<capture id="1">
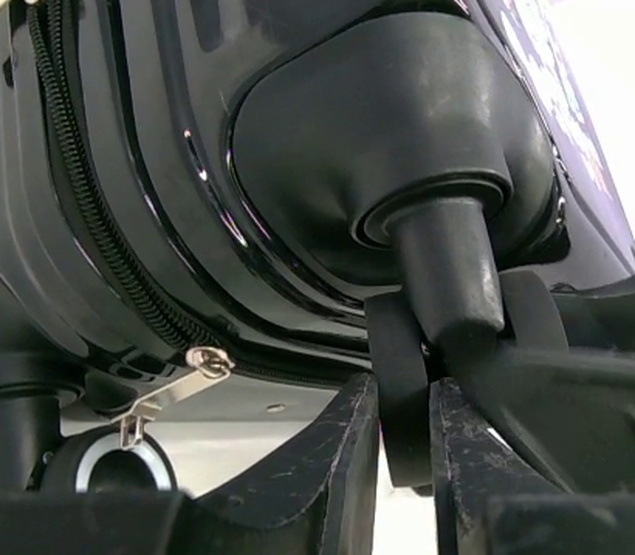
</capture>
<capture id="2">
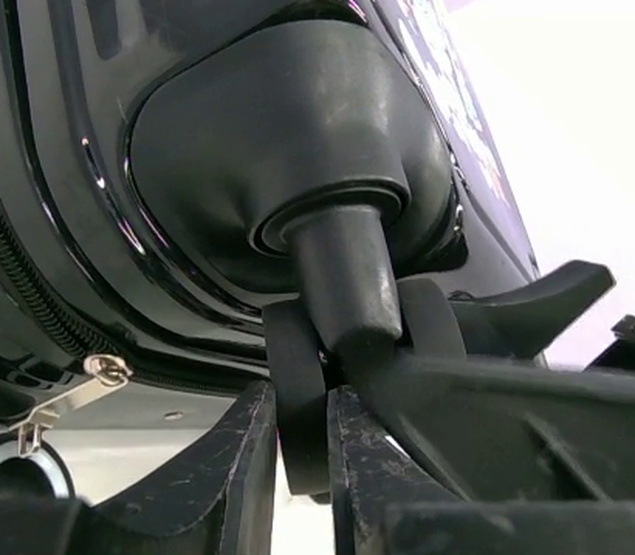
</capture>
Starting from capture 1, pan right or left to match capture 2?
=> right
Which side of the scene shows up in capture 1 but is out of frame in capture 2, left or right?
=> left
